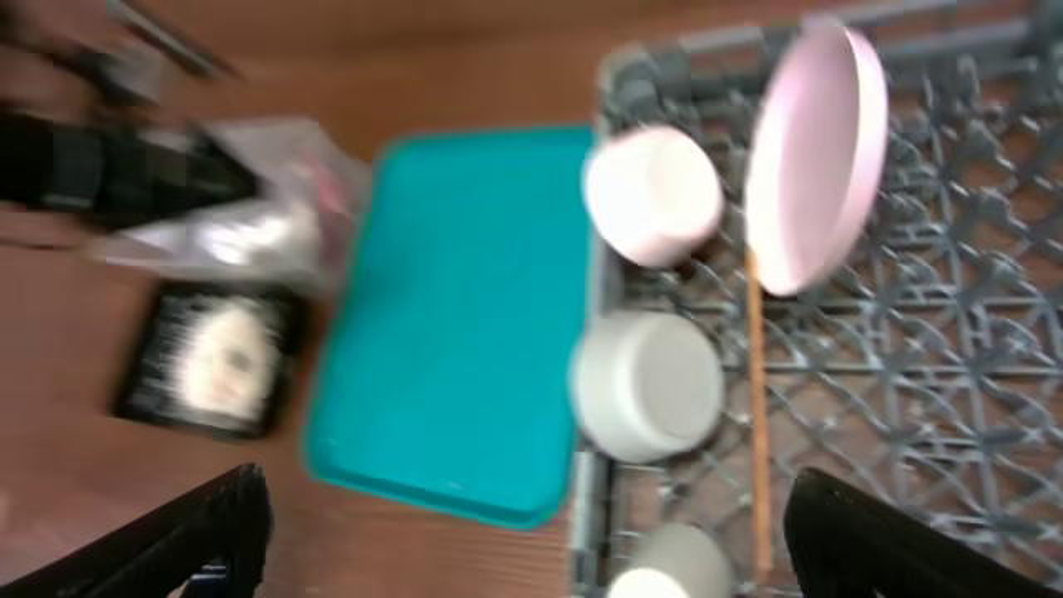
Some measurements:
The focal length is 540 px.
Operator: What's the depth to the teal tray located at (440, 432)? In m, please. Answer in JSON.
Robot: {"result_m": 0.558}
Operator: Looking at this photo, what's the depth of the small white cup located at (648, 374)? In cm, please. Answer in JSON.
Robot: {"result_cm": 37.6}
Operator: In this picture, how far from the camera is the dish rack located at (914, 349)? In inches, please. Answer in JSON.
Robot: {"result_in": 16.1}
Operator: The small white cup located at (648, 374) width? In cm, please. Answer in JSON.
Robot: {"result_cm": 11.2}
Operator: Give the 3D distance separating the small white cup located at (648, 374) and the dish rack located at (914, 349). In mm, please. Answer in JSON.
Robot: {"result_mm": 216}
